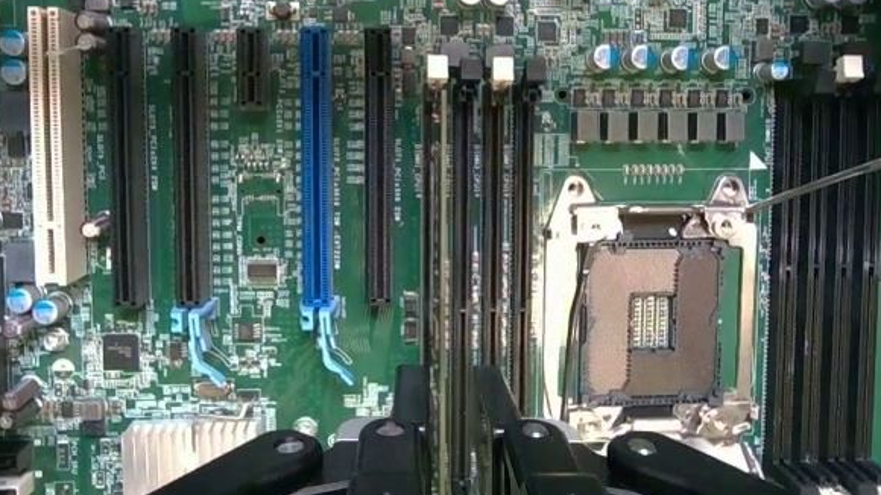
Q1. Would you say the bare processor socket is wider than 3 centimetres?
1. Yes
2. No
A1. 1. Yes

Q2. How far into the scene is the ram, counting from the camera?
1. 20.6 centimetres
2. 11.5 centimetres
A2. 1. 20.6 centimetres

